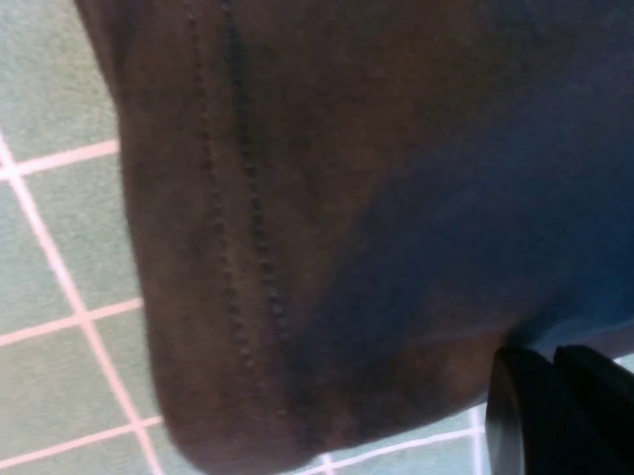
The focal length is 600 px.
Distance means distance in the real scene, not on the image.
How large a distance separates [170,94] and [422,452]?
0.456ft

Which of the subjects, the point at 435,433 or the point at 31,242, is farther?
the point at 435,433

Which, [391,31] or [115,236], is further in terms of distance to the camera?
[115,236]

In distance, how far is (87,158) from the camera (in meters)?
0.121

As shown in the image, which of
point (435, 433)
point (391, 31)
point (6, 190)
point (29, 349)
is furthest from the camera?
point (435, 433)

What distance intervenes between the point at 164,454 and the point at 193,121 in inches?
4.19

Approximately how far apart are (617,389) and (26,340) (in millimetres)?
124

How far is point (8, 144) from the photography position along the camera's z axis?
0.117 meters

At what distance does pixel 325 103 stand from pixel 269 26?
0.051 ft

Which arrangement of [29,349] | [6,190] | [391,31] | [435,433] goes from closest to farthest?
[391,31]
[6,190]
[29,349]
[435,433]

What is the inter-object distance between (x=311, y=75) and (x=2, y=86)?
0.058 meters

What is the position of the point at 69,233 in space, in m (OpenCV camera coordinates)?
(-0.053, -0.001, 0.128)

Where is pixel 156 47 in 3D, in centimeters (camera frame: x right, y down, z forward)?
(-2.7, -3.2, 10.2)

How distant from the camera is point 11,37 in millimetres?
107

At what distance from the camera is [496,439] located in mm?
115

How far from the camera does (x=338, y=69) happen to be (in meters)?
0.100

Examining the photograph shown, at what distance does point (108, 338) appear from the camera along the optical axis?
0.144 metres

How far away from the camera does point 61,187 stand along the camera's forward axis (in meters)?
0.123

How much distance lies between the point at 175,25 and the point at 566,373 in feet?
0.295

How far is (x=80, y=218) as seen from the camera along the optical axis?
12.7 cm

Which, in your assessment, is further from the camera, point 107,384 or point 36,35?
point 107,384

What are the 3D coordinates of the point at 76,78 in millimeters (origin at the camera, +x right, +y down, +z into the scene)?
(-45, -30, 113)

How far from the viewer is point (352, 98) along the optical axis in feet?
0.329
